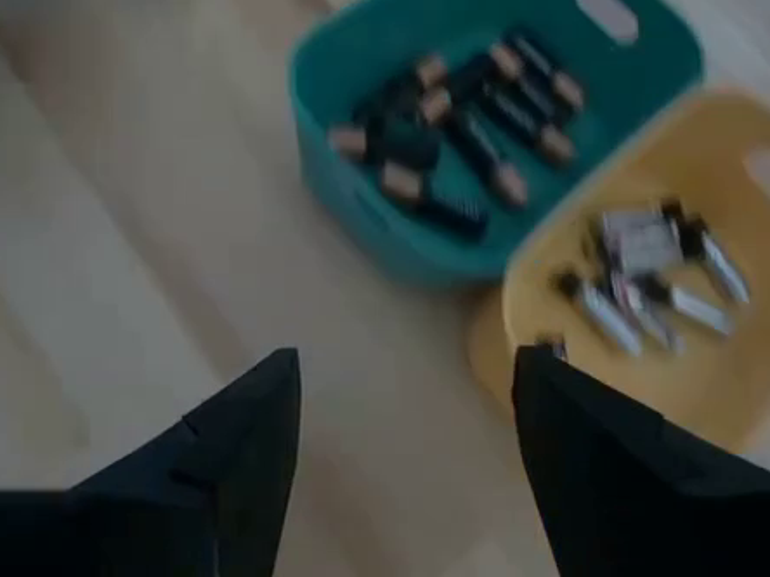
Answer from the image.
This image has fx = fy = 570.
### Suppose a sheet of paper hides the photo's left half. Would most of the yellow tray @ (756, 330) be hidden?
no

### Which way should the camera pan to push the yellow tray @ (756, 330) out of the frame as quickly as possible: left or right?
left

